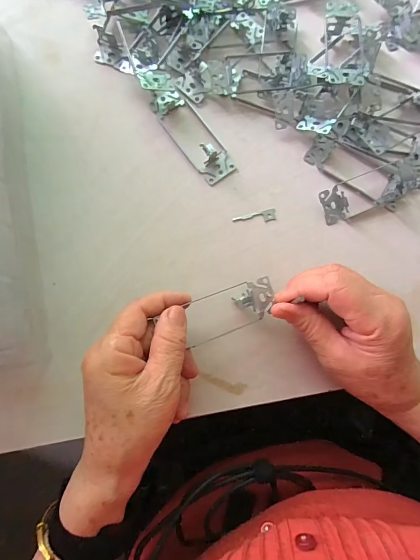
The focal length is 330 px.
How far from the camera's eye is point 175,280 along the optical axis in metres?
0.306

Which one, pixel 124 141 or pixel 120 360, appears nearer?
pixel 120 360

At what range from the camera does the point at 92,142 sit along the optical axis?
0.327 meters

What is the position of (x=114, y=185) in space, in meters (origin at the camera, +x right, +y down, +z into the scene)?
(-0.093, -0.092, 0.317)

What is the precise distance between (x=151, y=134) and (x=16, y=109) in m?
0.131

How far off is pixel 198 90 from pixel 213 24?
0.269ft

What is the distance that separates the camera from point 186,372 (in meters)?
0.265

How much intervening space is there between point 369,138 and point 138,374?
12.10 inches

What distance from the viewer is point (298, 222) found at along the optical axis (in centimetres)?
32.7

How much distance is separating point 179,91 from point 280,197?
14.9 centimetres

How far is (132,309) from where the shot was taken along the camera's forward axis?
0.247 m

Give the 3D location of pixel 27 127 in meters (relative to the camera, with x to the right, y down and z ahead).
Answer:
(-0.178, -0.148, 0.318)

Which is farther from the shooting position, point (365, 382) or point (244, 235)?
point (244, 235)

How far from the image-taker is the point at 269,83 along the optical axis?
1.095 ft

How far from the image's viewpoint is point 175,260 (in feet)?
1.011

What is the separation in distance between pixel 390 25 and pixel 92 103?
1.105 ft

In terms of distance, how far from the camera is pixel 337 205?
322mm

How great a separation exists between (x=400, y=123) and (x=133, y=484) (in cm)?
41.2

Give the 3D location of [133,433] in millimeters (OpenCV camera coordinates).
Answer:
(-51, 103, 219)

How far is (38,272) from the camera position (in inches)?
11.76
